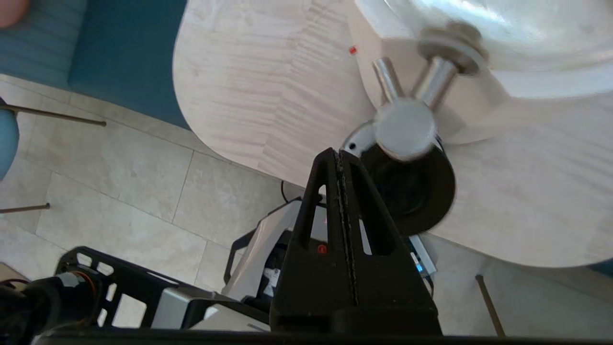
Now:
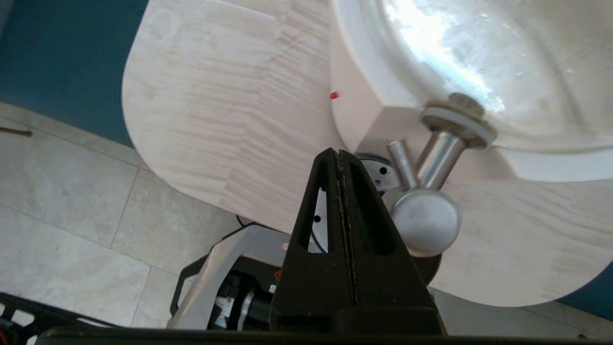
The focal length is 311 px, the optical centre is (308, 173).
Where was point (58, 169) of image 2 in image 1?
[127, 154]
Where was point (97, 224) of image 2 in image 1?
[161, 203]
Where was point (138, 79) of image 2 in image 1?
[185, 58]
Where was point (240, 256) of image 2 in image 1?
[285, 230]
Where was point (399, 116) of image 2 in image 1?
[397, 50]
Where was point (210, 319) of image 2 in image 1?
[259, 288]
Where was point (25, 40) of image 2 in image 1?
[97, 38]
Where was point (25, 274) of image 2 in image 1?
[106, 245]
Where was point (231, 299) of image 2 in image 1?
[277, 270]
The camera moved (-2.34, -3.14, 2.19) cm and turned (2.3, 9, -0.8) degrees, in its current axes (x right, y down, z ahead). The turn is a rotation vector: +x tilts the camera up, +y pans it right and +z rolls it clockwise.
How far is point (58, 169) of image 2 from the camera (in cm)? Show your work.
Match in image 1: (127, 154)
Lens distortion: small
With the camera's turn undone = (127, 154) rotated by (-2.3, -9, 0.8) degrees = (55, 162)
Disparity in y = 162 - 169 = -7 px, too small to triangulate
Depth: about 124.3 cm
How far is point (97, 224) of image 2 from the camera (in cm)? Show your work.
Match in image 1: (161, 203)
Lens distortion: small
With the camera's turn undone = (161, 203) rotated by (-2.3, -9, 0.8) degrees = (94, 217)
Disparity in y = 217 - 224 = -7 px, too small to triangulate
Depth: about 121.0 cm
